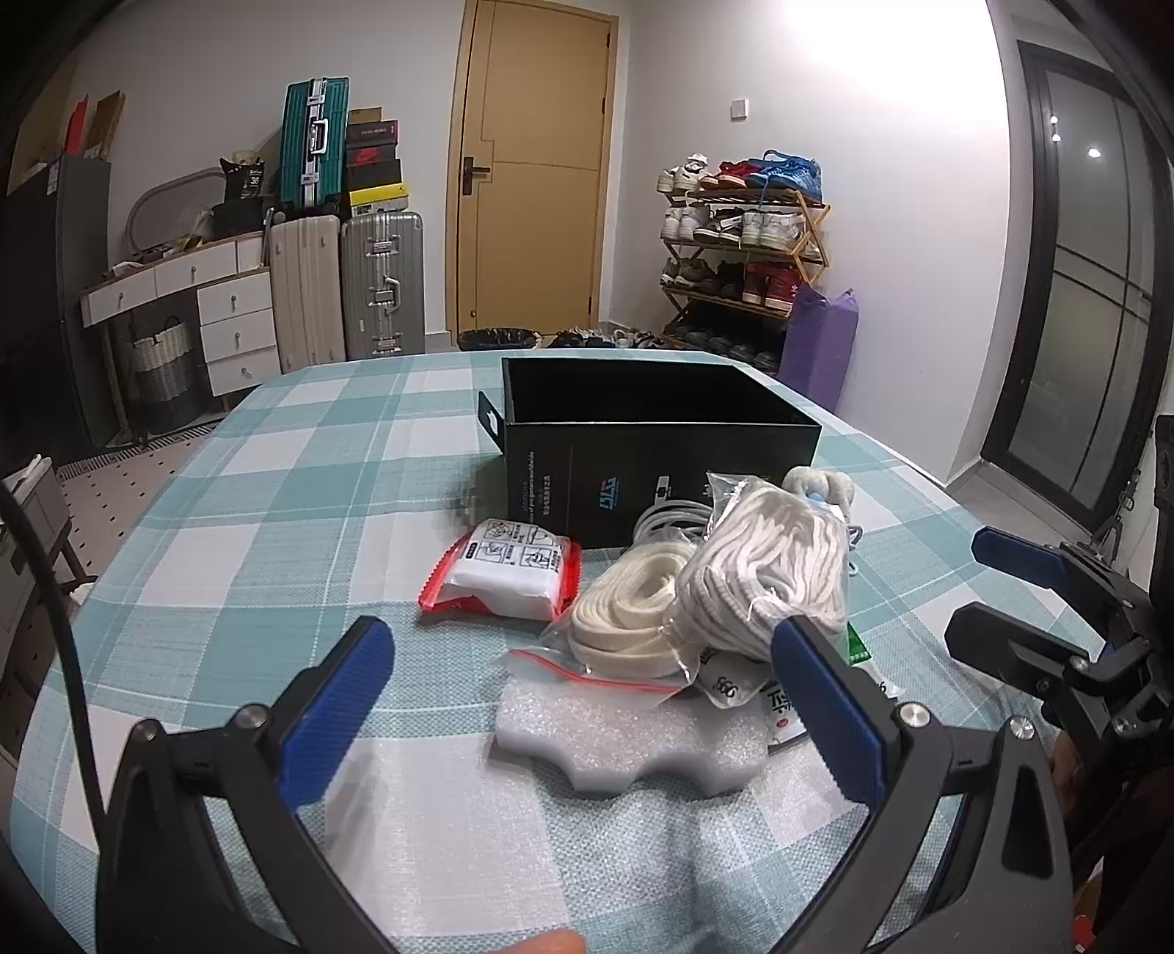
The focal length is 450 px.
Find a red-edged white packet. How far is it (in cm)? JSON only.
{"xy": [507, 569], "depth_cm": 19.2}
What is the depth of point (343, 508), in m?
0.259
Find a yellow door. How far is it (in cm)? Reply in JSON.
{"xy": [536, 169], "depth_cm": 202.4}
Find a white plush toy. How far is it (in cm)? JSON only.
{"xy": [819, 485], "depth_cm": 23.0}
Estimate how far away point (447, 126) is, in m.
1.676
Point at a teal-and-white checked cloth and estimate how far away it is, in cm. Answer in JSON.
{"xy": [294, 514], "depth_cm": 24.8}
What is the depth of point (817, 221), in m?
1.208
